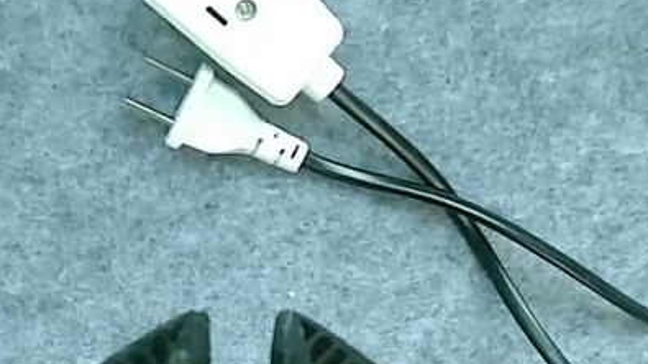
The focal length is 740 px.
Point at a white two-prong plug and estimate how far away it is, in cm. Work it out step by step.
Pixel: (217, 123)
Endpoints: (195, 148), (238, 94)
Apparent span = √((238 - 195)² + (148 - 94)²) = 69 px
Actual span ≈ 1.9 cm
Depth = focal length · actual span / apparent span = 740 · 1.9 / 69 = 20.4 cm
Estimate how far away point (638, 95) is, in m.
0.223
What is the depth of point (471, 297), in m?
0.234
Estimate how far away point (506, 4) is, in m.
0.214
